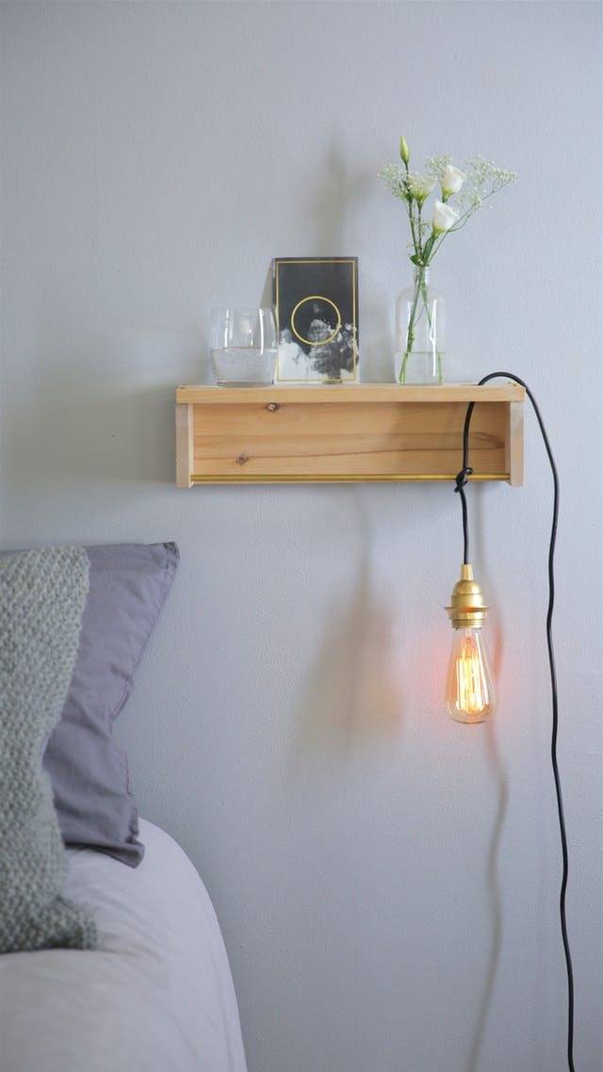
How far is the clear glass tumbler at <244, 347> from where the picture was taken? I'd estimate 1.64 m.
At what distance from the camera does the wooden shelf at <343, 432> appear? It's roughly 1.72 m from the lens.
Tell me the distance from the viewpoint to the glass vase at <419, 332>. It's 1.70 m away.
